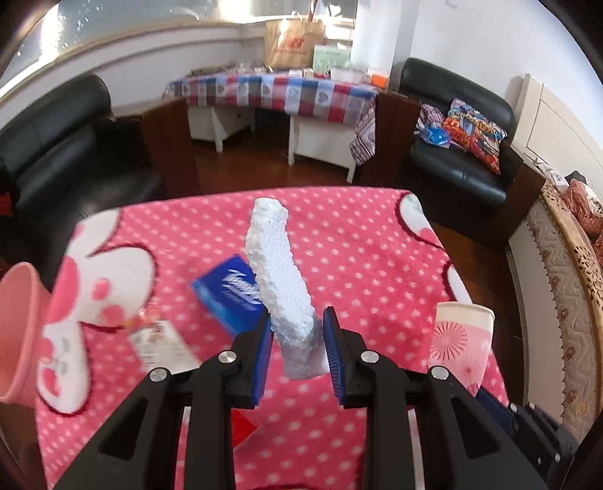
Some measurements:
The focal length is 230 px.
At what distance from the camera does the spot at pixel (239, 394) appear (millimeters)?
about 64 mm
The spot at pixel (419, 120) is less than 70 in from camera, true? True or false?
true
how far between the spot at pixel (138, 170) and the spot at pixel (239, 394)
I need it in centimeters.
about 81.4 cm
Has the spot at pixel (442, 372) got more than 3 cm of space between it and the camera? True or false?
true
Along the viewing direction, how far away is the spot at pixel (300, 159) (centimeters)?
about 135.3 cm
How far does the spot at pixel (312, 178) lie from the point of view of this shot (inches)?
about 48.4 in
